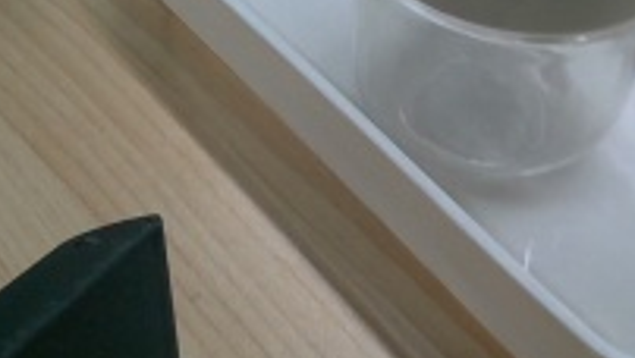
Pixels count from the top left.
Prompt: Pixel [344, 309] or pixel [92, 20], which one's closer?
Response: Pixel [344, 309] is nearer the lens.

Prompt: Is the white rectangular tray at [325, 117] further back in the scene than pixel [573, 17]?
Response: Yes

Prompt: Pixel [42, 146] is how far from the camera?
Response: Looks like 8.8 inches.

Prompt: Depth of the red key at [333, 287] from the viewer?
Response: This photo doesn't show any red key.

